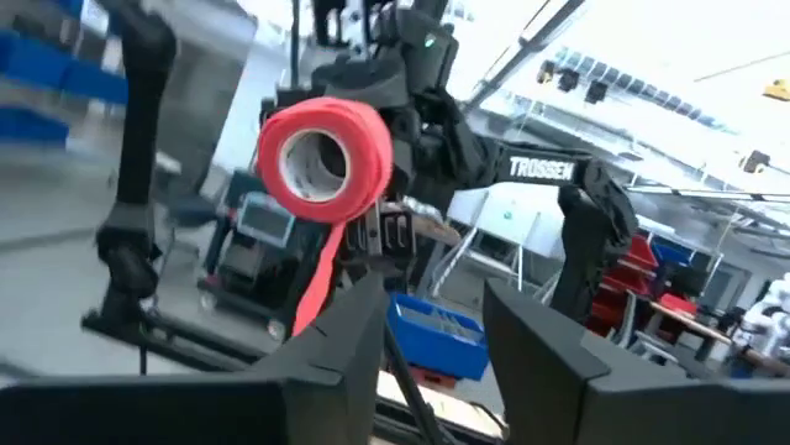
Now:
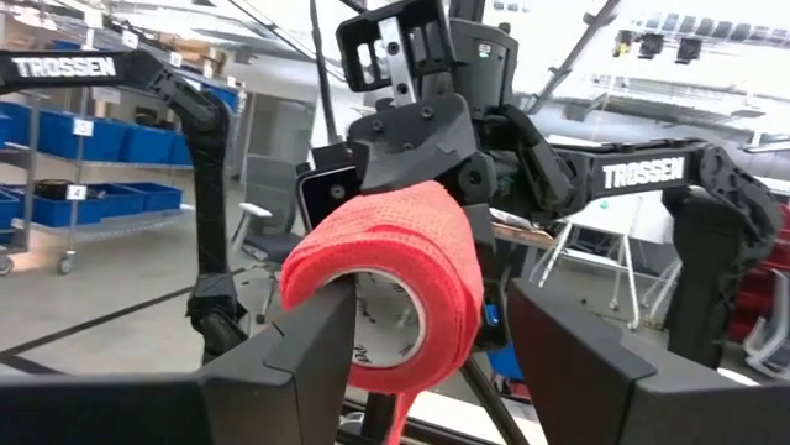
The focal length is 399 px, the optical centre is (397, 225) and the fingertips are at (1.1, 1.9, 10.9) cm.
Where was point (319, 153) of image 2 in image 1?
[282, 94]
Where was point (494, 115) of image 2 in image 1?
[430, 94]
